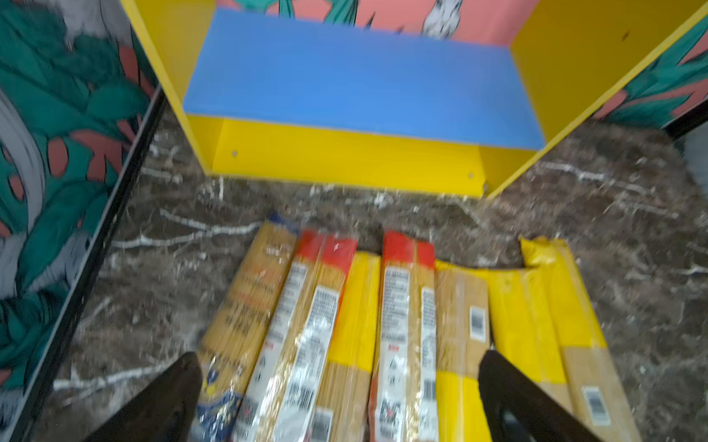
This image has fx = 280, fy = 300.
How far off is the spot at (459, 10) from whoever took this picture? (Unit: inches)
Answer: 20
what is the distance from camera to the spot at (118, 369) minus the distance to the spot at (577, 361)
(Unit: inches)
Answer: -3
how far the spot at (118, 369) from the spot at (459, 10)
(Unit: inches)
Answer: 28
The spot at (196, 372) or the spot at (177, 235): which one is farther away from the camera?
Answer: spot at (177, 235)
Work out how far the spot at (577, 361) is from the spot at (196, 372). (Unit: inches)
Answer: 20
